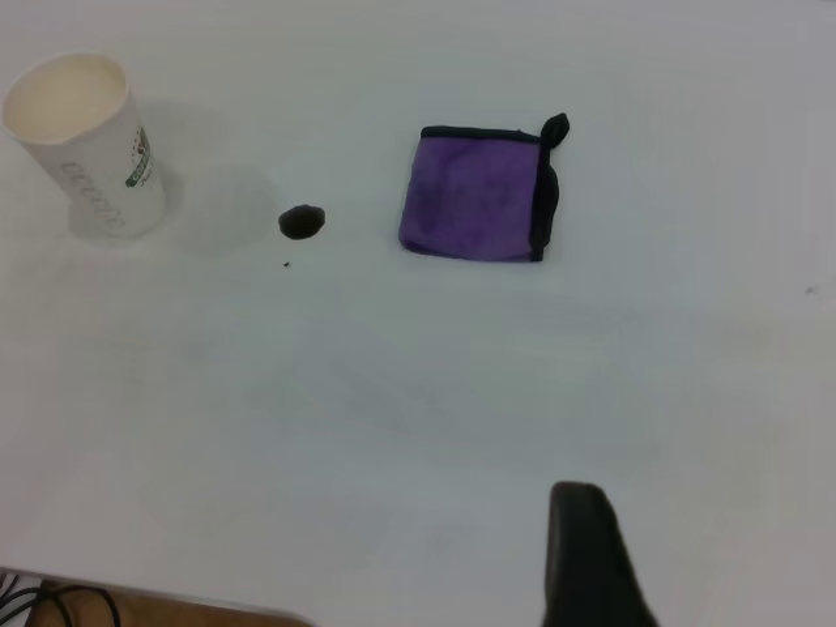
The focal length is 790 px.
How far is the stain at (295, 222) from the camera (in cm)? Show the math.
Real size ≈ 3.5 cm
Edge pixels: (278, 222), (324, 222)
Size in the image = 324 − 278 = 46 px
Depth = focal length × real size ÷ size in the image = 790 × 3.5 ÷ 46 = 60.1 cm
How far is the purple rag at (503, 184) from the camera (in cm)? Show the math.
Real size ≈ 11.3 cm
Edge pixels: (412, 171), (558, 193)
Size in the image = √((558 − 412)² + (193 − 171)²) = 148 px
Depth = focal length × real size ÷ size in the image = 790 × 11.3 ÷ 148 = 60.3 cm
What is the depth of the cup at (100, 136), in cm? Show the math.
Real size ≈ 7.2 cm
Edge pixels: (55, 178), (134, 106)
Size in the image = √((134 − 55)² + (178 − 106)²) = 107 px
Depth = focal length × real size ÷ size in the image = 790 × 7.2 ÷ 107 = 53.2 cm
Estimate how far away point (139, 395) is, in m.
0.54
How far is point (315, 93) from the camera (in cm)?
68.2
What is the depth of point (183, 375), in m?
0.55
